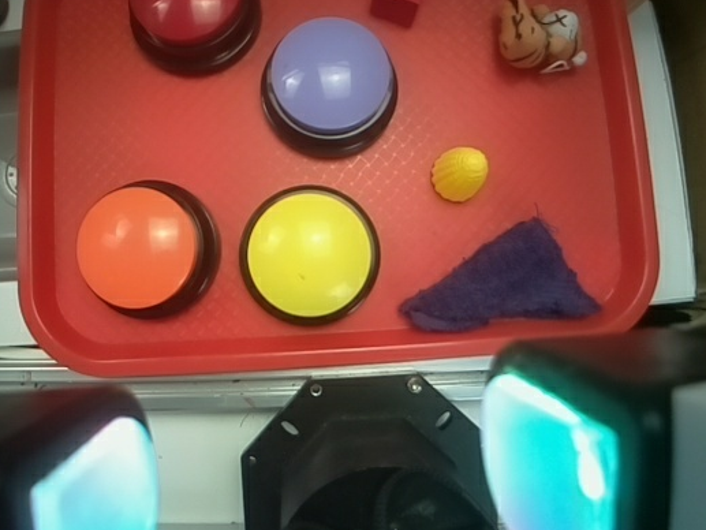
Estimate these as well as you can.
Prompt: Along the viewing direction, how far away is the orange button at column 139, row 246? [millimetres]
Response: 267

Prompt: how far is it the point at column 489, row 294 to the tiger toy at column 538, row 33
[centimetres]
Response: 18.3

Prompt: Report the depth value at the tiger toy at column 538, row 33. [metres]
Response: 0.303

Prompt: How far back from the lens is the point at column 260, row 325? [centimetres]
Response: 31.4

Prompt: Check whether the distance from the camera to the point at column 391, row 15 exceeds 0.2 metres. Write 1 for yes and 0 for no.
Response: 1

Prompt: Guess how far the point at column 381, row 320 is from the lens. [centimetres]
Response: 31.8

